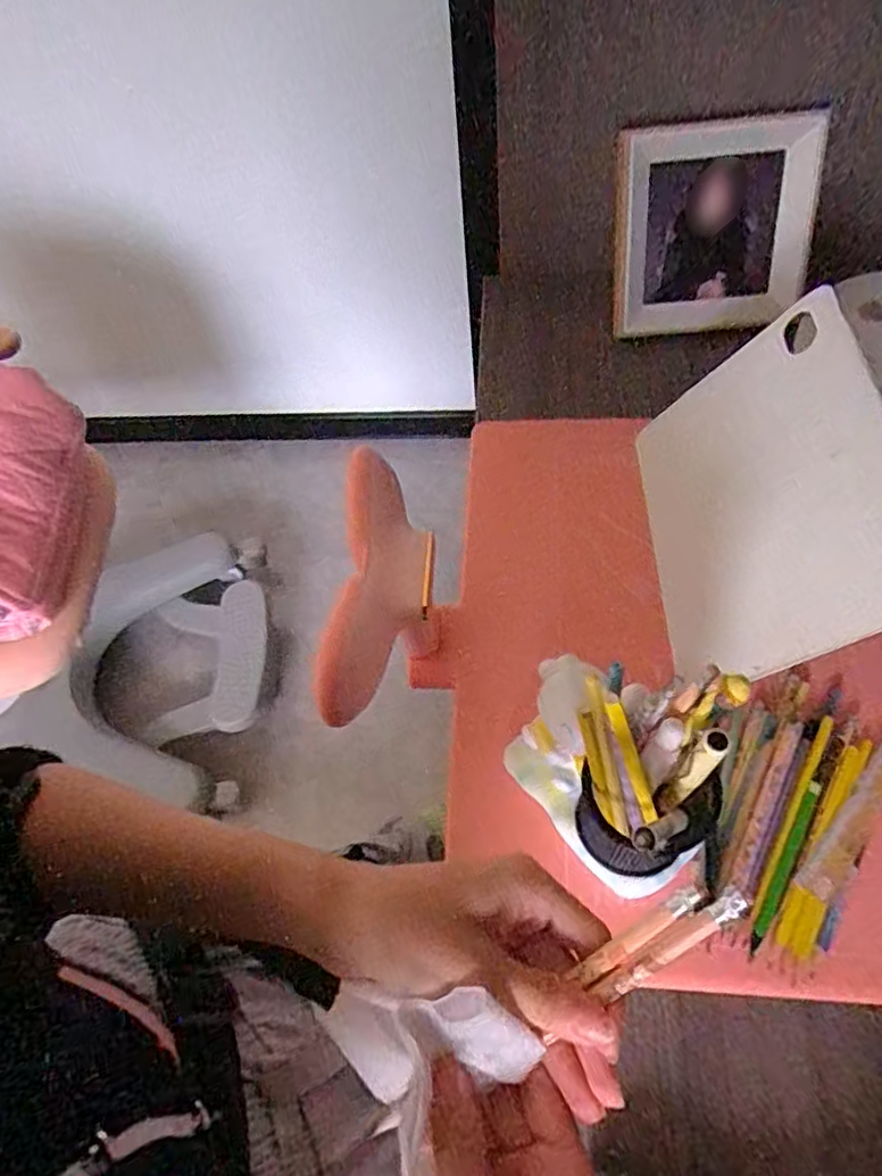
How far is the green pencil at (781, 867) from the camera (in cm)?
43.5
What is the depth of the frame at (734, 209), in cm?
67.4
